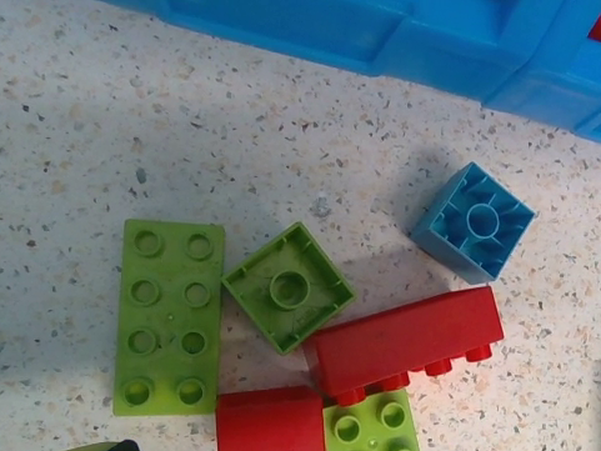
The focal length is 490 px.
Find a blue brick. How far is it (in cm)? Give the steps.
Position in the image: (475, 223)
Edge pixels: (445, 265), (502, 188)
Size in pixels = sqrt((502 - 445)^2 + (265 - 188)^2) = 96 px
Real size ≈ 3.6 cm
Distance from the camera = focal length * real size / size in pixels = 490 * 3.6 / 96 = 18.4 cm
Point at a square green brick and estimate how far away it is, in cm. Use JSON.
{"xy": [370, 435], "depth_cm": 16.3}
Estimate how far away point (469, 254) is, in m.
0.184
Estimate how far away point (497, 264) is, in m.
0.178
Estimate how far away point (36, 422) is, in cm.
15.4
